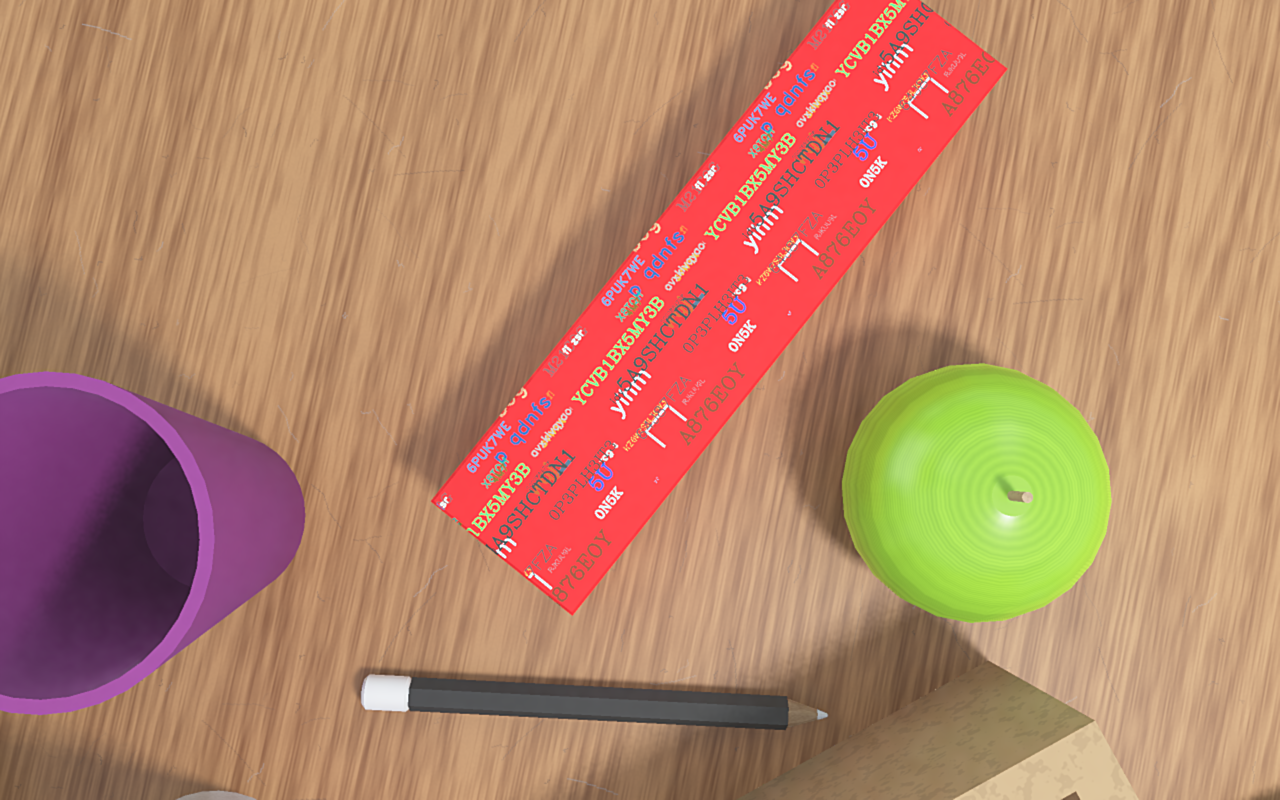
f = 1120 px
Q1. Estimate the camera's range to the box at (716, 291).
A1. 29.6 cm

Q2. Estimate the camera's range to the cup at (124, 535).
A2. 31.2 cm

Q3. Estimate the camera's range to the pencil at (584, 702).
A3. 31.6 cm

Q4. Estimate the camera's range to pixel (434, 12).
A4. 33.5 cm

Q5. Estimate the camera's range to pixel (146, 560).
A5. 31.7 cm

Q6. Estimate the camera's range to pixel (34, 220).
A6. 33.0 cm

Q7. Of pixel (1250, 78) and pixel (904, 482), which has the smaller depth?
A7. pixel (904, 482)

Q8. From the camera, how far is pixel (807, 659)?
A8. 32.6 cm

